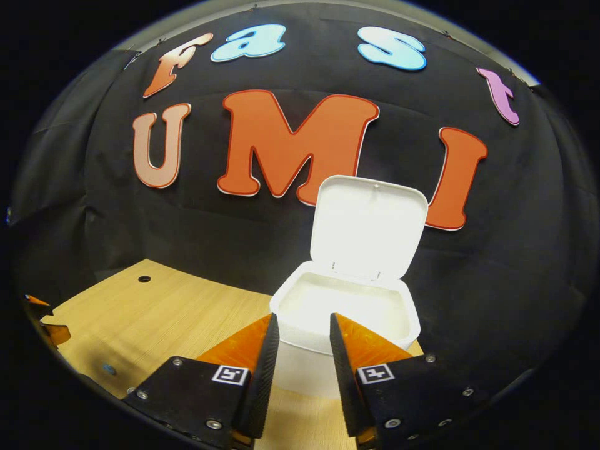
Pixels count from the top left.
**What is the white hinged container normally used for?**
Holding or storing things

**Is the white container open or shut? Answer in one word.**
Open

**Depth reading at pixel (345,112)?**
0.353 metres

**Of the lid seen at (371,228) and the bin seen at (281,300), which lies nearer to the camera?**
the bin

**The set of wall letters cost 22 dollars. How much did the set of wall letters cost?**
The set of wall letters cost 22 dollars.

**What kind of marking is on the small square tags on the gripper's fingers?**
Black and white square marker pattern

